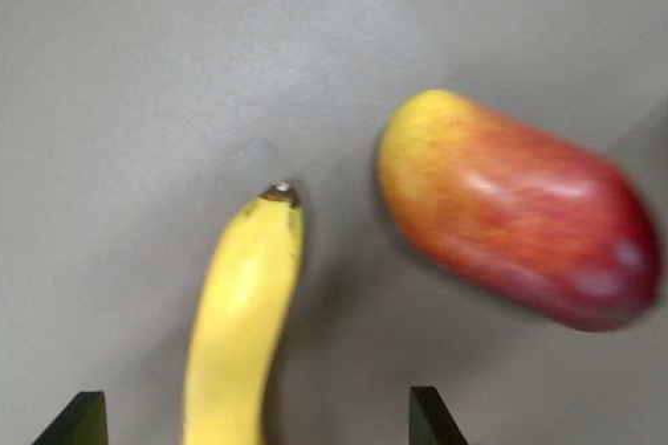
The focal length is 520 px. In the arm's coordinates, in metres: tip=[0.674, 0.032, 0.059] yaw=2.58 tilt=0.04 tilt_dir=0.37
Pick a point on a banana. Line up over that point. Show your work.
Banana: at (244, 339)
Where the gripper would land: (269, 354)
Offset right in the image ≈ -0.009 m
Offset up in the image ≈ 0.007 m
Image right, in the arm's axes = (cos(yaw), sin(yaw)) = (cos(2.58), sin(2.58)) = (-0.846, 0.533)
Image up, in the arm's axes = (-sin(yaw), cos(yaw)) = (-0.533, -0.846)
Move = offset right × image right + offset up × image up = -0.009 × (-0.846, 0.533) + 0.007 × (-0.533, -0.846) = (0.004, -0.011) m
Target = tip + move = (0.674, 0.032) + (0.004, -0.011) = (0.678, 0.021) m
Distance to move = √(0.004² + (-0.011)²) = 0.012 m
Already lined up (within 0.02 m)? 0.012 < 0.02, so yes
